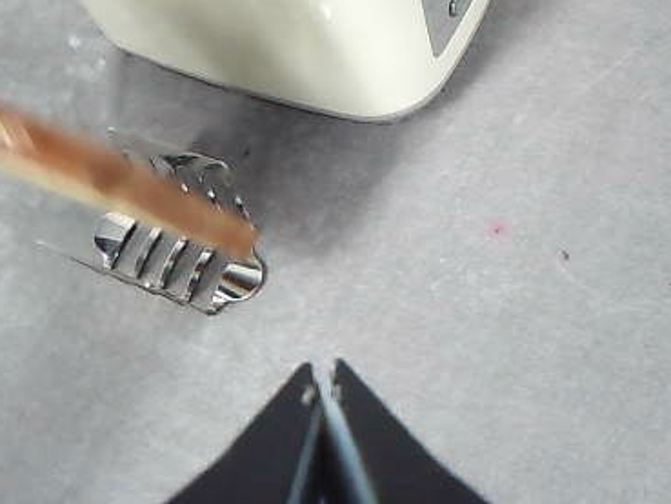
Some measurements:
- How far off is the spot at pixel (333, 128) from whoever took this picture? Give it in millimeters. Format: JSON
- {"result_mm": 486}
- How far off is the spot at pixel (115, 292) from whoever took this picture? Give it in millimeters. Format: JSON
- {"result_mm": 476}
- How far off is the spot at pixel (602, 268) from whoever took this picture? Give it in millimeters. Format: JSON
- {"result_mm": 412}
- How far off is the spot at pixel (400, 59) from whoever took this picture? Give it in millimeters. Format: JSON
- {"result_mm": 414}
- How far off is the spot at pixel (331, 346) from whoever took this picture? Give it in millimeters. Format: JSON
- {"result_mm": 430}
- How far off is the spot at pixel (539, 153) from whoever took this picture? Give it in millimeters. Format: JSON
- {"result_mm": 447}
